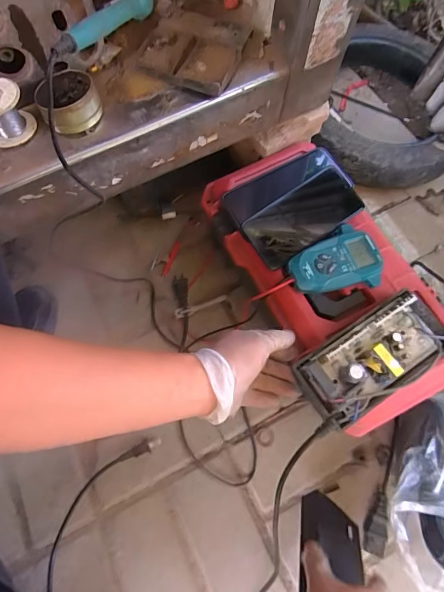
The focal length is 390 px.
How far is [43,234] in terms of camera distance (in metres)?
0.677

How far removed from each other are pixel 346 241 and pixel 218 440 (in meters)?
0.341

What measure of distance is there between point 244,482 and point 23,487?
317 millimetres

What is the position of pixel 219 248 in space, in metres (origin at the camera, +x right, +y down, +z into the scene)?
(-0.007, -0.089, 0.674)

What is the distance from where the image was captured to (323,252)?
0.473 m

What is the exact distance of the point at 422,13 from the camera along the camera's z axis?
849mm

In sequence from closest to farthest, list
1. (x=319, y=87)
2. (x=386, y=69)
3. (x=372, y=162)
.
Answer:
(x=319, y=87) < (x=372, y=162) < (x=386, y=69)

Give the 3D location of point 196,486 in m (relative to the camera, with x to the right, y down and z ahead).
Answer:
(-0.041, 0.255, 0.607)

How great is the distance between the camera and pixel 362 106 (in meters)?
0.781

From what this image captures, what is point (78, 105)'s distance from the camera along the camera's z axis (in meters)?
0.355

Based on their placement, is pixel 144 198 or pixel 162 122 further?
pixel 144 198

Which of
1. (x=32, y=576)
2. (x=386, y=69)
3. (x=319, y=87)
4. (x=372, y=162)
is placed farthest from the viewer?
(x=386, y=69)

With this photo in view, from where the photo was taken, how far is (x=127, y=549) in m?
0.589

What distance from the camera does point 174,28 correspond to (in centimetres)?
41.0

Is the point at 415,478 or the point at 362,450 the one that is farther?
the point at 362,450

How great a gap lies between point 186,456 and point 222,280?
26.6cm

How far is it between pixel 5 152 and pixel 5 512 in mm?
508

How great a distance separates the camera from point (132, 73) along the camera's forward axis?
0.412 meters

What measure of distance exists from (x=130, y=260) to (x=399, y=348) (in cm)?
43.7

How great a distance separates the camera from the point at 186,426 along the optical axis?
2.014 ft

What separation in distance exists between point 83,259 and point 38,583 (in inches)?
17.84

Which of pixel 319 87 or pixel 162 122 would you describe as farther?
pixel 319 87

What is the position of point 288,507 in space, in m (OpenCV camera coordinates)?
(0.085, 0.276, 0.611)
